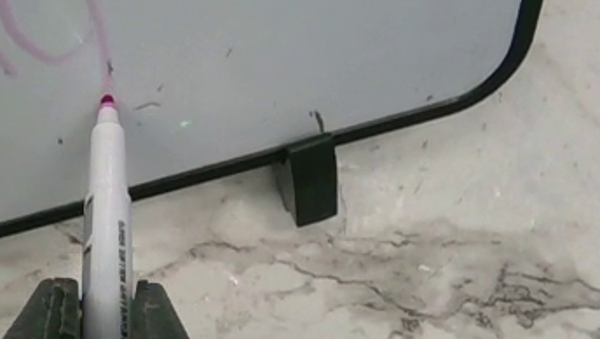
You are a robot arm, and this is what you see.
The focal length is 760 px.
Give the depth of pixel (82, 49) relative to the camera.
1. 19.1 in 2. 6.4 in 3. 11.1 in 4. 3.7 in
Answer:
2.
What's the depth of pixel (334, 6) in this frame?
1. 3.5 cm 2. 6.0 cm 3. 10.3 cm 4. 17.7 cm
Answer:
4.
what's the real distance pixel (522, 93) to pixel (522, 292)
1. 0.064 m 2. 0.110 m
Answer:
1.
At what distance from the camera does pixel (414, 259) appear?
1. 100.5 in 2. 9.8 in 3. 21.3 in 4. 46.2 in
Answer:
2.
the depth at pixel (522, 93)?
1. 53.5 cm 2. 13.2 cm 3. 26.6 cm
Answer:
3.
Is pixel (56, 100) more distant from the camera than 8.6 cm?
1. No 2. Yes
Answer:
2.
